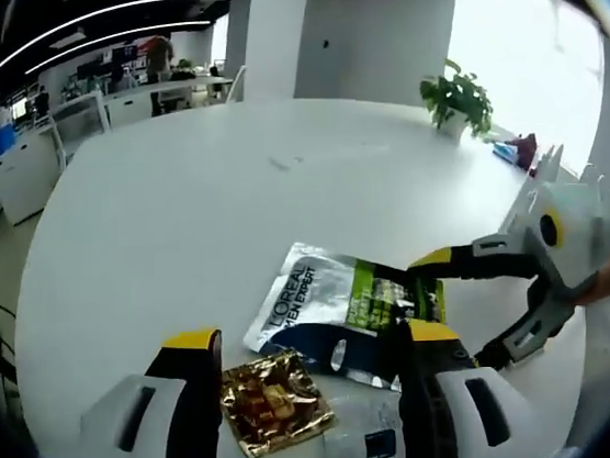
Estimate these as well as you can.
As for the small crinkled gold sachet near <275, 402> and point <303, 119>, the farther away is point <303, 119>.
From the lens, the potted plant near <454, 102> is about 70.4 centimeters away.
Of point <494, 211> and point <267, 67>, the camera is farther from point <267, 67>.
The distance between the lens and point <269, 181> is 32.3 centimeters.
In this image, the depth of point <471, 285> is roughly 20.6 centimeters.
Between the small crinkled gold sachet near <275, 402> and the potted plant near <454, 102>, the distance is 106.3 centimeters.
From the viewpoint of this photo, point <419, 224> is 28.2 centimeters away.
Measured from the camera, point <240, 52> is 196.4 centimeters away.
